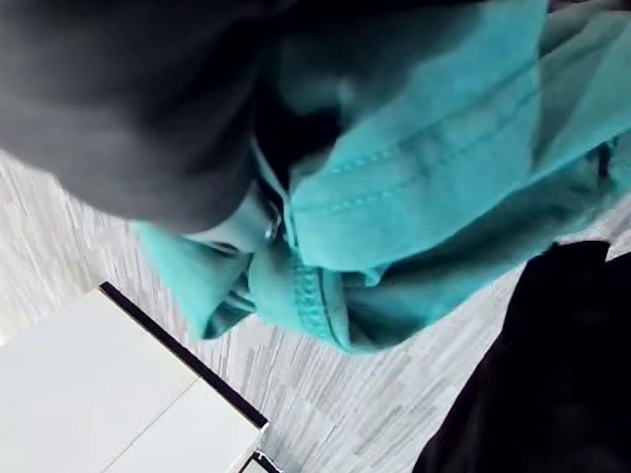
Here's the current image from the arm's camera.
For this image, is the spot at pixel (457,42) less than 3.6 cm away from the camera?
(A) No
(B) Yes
A
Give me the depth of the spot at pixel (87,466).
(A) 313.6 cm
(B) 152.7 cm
B
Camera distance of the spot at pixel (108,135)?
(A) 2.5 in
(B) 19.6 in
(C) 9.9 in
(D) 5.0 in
A
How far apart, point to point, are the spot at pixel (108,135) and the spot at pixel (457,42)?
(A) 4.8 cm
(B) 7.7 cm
B
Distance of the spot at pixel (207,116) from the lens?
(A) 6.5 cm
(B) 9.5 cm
A
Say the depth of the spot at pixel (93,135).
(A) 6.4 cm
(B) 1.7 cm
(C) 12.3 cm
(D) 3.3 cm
A
